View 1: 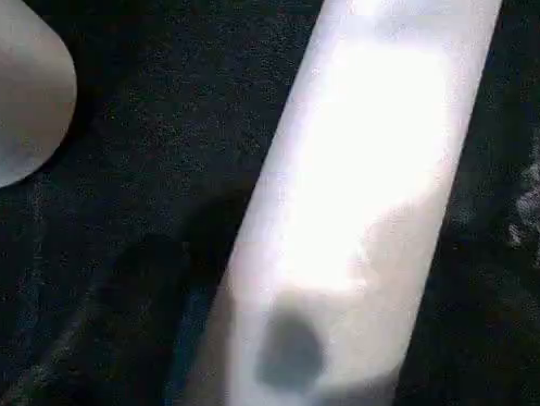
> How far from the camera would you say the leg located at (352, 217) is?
75 mm
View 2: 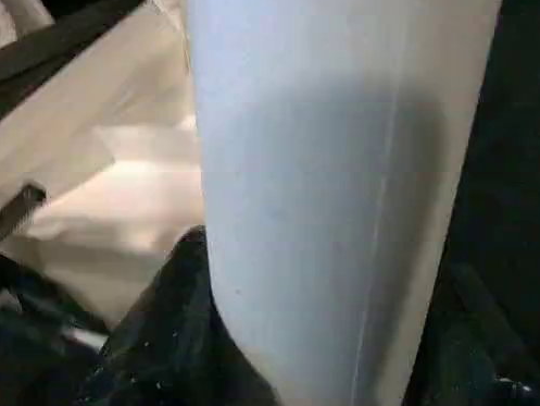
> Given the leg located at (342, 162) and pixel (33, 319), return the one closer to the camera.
The leg located at (342, 162)
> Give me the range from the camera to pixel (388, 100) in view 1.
78 mm
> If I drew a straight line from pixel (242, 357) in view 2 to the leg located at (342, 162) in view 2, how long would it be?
37 mm
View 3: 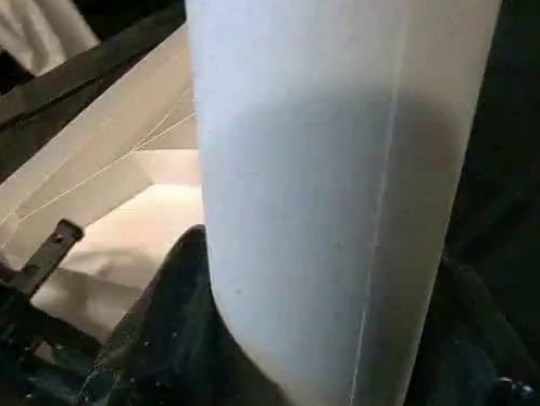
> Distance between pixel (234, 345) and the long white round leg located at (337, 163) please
36 mm
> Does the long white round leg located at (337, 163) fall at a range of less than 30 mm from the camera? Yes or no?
No
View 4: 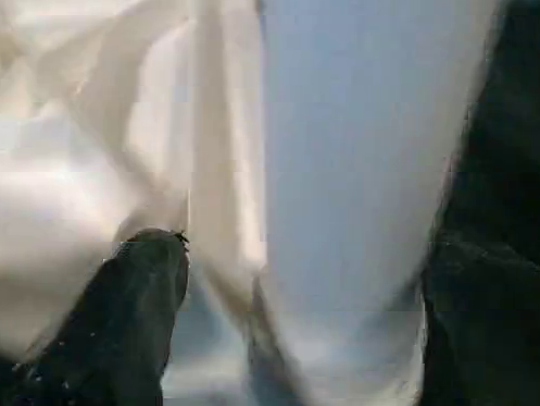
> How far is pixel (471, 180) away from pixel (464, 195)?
13 mm
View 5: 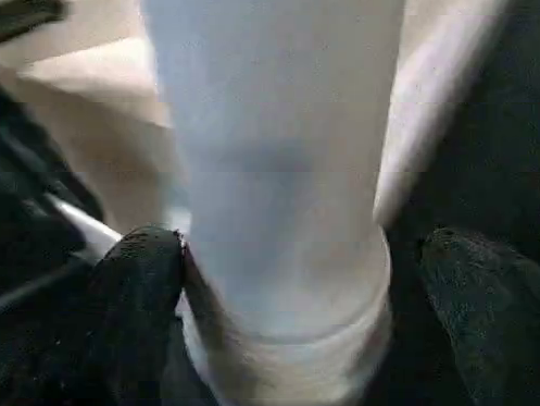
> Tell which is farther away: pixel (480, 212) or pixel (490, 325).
Pixel (480, 212)
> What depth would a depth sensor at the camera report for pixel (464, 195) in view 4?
219 mm
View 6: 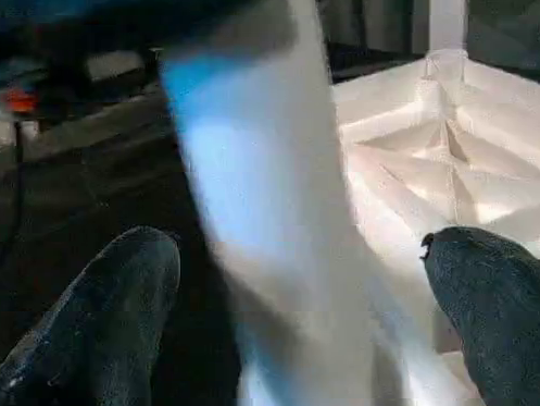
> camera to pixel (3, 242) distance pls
423 mm
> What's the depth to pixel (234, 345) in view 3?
68 mm
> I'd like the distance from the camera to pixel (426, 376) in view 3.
70 mm
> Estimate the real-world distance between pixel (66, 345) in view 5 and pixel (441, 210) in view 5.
139 mm
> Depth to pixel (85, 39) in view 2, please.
620 mm
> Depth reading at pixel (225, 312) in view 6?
292 mm
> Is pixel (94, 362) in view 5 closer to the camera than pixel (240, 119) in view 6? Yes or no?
Yes
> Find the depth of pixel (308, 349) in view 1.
74 mm
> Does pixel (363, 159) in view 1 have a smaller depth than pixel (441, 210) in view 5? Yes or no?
Yes
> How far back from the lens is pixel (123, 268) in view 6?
75 mm
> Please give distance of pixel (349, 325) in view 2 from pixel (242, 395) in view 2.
25 mm
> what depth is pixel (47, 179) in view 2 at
324 mm
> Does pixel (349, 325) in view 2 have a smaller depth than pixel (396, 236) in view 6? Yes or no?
Yes
